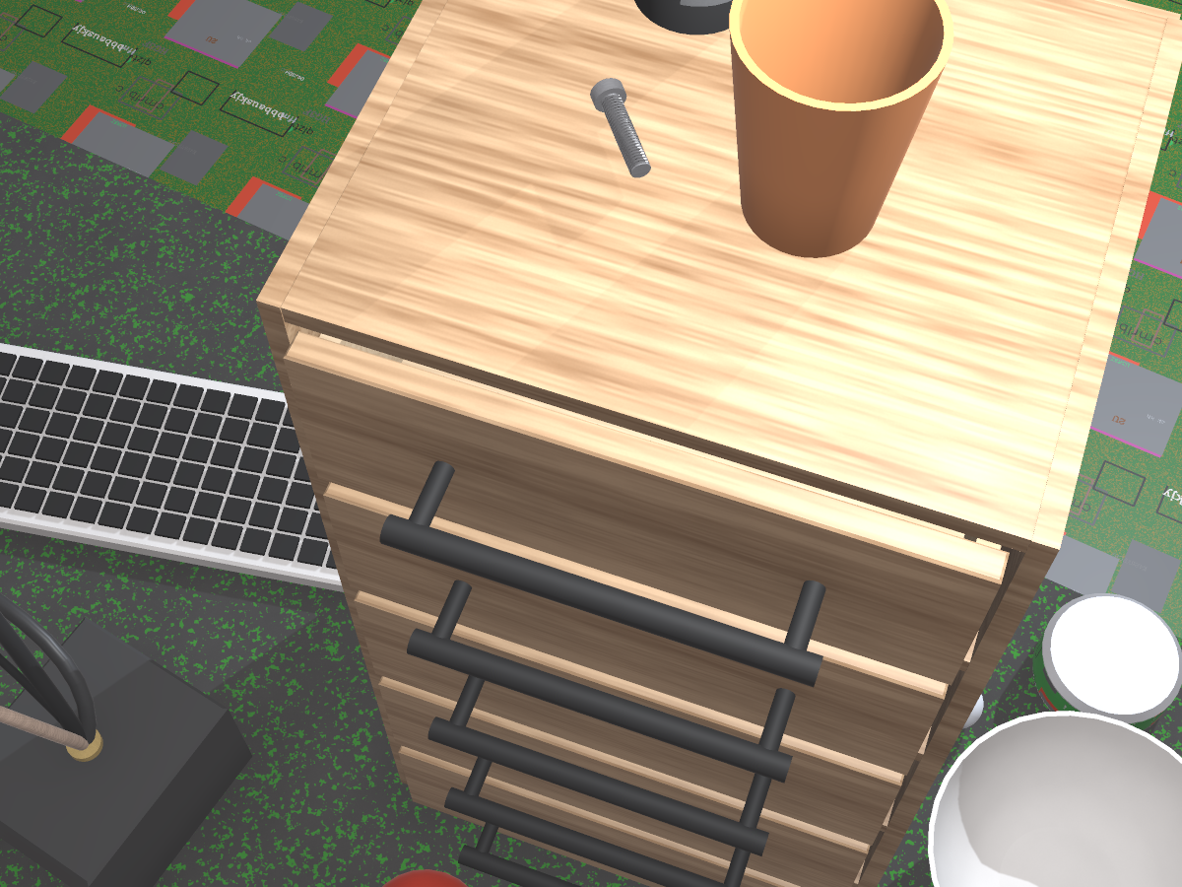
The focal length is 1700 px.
(1) the camera and the bolt at column 621, row 124 more than 30 centimetres apart?
Solution: Yes.
(2) the camera and the keyboard at column 158, row 467 more than 200 centimetres apart?
Solution: No.
(3) the camera and the cup at column 821, row 148 more than 40 centimetres apart?
Solution: Yes.
(4) the camera and pixel column 597, row 802 more than 40 centimetres apart?
Solution: Yes.
